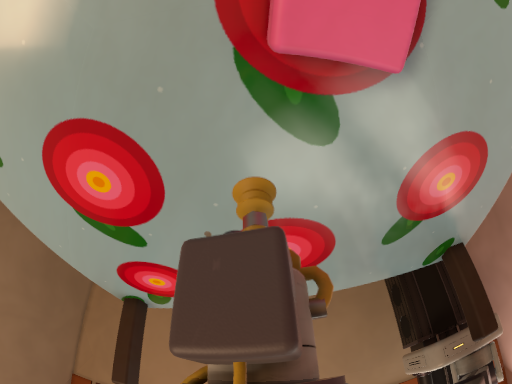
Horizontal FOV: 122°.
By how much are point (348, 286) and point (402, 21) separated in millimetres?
537

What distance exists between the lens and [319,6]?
0.392ft

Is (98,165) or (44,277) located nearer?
(98,165)

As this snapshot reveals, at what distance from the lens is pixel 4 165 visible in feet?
0.71

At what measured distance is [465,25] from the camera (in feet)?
0.42

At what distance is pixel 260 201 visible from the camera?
0.12 meters

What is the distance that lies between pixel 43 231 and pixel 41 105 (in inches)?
11.36

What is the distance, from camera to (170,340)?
4.9 centimetres

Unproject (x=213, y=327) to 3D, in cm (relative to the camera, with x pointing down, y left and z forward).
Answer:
(3.1, 1.0, 4.9)

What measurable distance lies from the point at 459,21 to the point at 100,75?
1.112ft

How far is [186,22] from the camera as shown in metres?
0.15

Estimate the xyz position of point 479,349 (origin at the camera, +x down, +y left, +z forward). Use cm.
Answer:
(51.7, -73.3, 42.0)

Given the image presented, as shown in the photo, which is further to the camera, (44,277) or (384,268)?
(44,277)

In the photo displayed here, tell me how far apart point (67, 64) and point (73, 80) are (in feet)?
0.06

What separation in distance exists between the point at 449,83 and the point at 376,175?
0.14 metres

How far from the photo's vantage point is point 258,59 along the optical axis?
173 millimetres

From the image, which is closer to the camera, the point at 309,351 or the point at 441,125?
the point at 309,351

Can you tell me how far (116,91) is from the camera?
18.0 centimetres

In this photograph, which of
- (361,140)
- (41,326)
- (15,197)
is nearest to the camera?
(361,140)

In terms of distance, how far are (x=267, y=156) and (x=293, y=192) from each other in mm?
62

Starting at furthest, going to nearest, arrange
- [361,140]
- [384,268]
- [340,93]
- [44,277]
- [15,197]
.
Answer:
1. [44,277]
2. [384,268]
3. [15,197]
4. [361,140]
5. [340,93]

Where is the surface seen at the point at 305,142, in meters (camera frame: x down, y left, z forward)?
(-0.049, -0.049, 0.232)

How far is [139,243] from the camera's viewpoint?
0.35 meters
